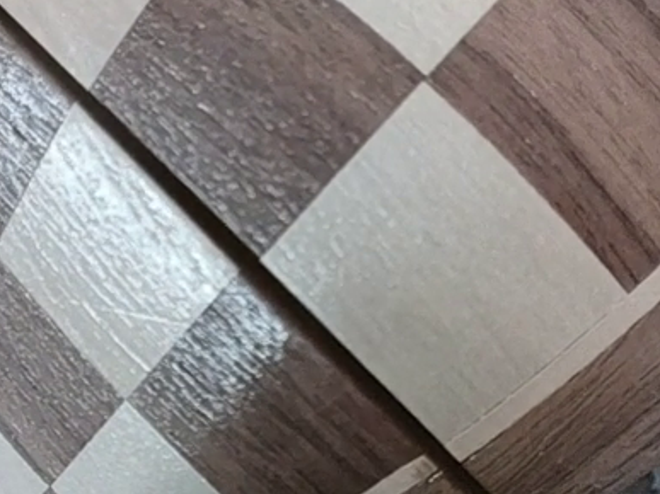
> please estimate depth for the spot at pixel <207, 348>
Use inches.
3 in.
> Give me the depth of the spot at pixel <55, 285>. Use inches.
3 in.
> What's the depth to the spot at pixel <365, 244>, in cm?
6 cm.
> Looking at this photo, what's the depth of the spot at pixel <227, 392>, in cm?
7 cm.
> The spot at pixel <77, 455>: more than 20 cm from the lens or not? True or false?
False.
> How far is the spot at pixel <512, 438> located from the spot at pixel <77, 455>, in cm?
7 cm.
